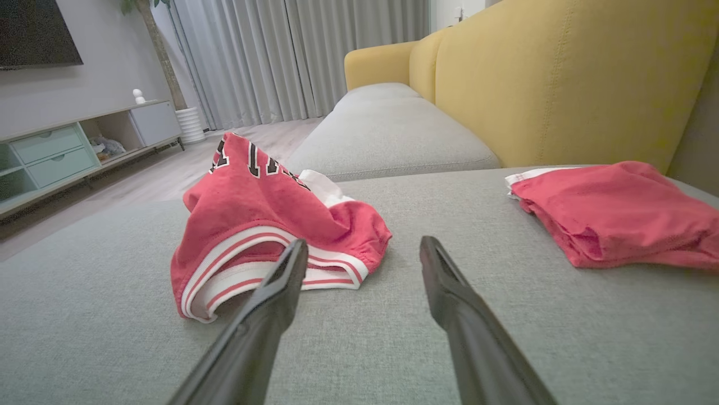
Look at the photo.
Query: Compute the depth of the surface at x=576, y=99 in camera coordinates.
Result: ~489 mm.
Query: Compute the depth of the surface at x=135, y=366 in camera coordinates.
Result: ~202 mm.
Query: Compute the depth of the surface at x=629, y=320 in camera coordinates.
Result: ~183 mm.
Query: Compute the depth of the surface at x=100, y=283 in camera coordinates.
Result: ~290 mm.
Query: Compute the depth of the surface at x=267, y=94 in camera coordinates.
Result: ~3500 mm.
Query: Compute the depth of the surface at x=353, y=284 in camera coordinates.
Result: ~235 mm.
Query: Roughly how far is the surface at x=353, y=284 from the surface at x=629, y=320 in the actual scene?
Result: ~199 mm.
Query: Could you work out the distance between the surface at x=100, y=283 and the surface at x=135, y=366?
Result: ~149 mm.
